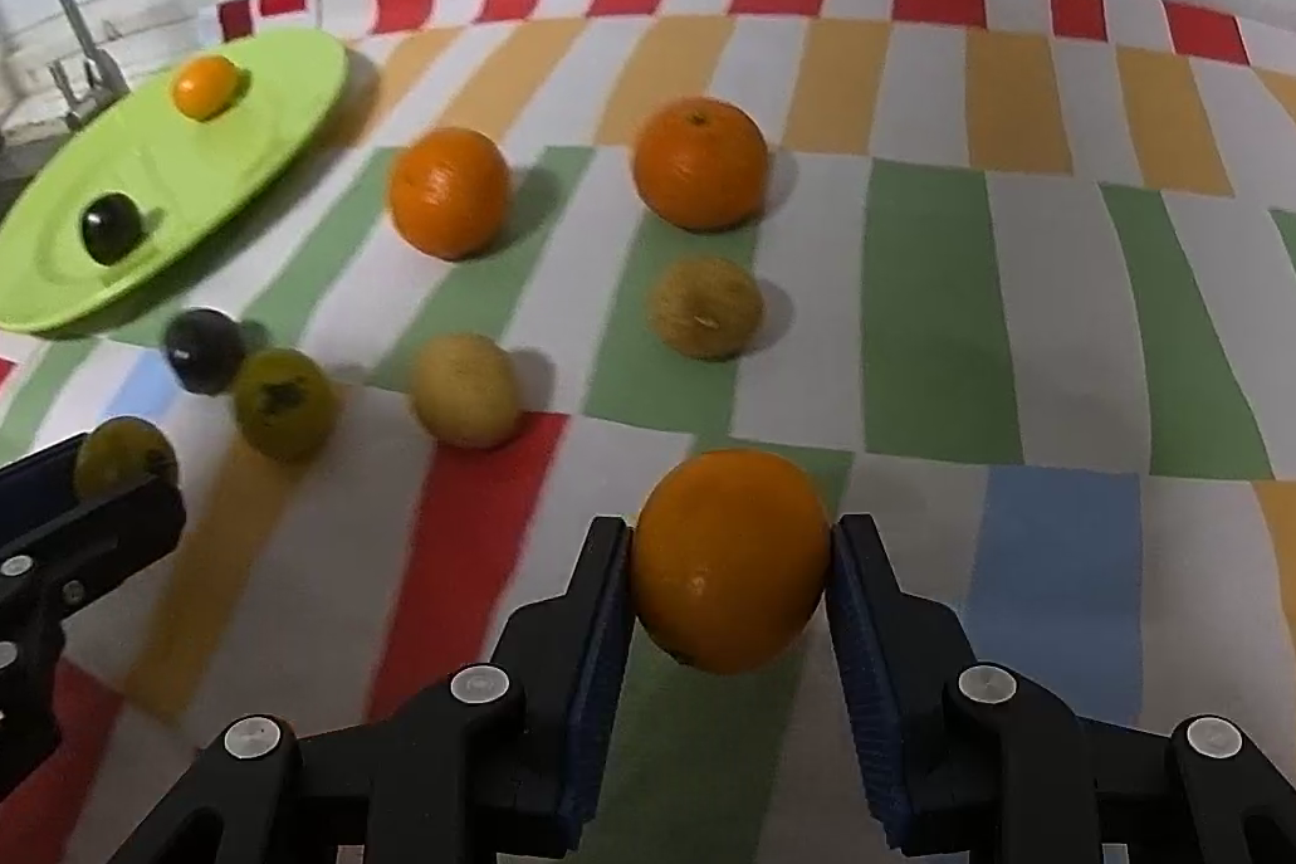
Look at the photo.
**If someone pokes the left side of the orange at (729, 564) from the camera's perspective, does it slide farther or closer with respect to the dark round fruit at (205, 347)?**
farther

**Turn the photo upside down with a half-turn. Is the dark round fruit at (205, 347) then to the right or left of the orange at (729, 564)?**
right

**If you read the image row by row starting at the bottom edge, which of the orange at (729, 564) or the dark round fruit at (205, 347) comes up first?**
the orange

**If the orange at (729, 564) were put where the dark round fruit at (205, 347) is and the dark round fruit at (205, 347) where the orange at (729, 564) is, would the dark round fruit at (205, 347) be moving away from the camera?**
no

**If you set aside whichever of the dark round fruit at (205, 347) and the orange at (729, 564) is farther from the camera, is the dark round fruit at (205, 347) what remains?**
no

